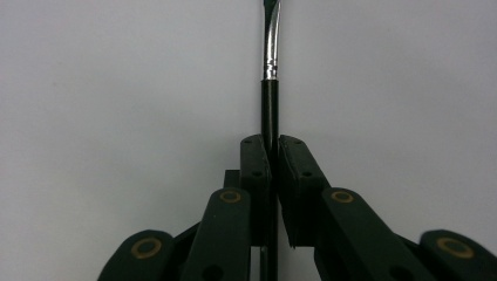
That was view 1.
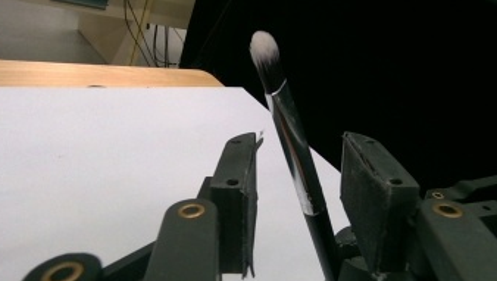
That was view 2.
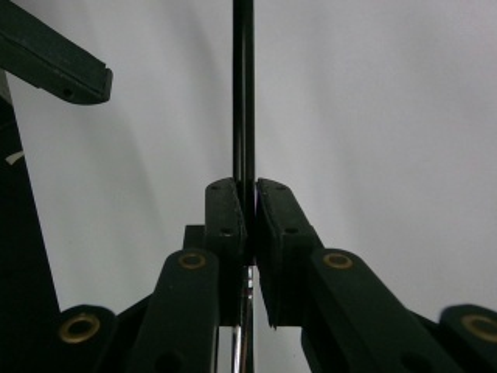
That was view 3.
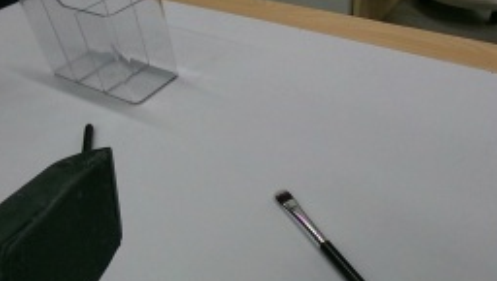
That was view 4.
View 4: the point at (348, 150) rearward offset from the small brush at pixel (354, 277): 8.4 centimetres
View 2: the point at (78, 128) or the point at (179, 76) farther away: the point at (179, 76)
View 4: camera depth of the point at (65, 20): 36.4 centimetres
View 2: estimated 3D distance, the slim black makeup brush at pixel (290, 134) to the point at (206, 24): 146.3 centimetres
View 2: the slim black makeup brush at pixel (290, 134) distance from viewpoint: 8.2 centimetres
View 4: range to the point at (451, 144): 30.6 centimetres
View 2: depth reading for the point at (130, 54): 167.7 centimetres
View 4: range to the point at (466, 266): 22.9 centimetres
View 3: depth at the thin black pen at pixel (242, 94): 9.2 centimetres
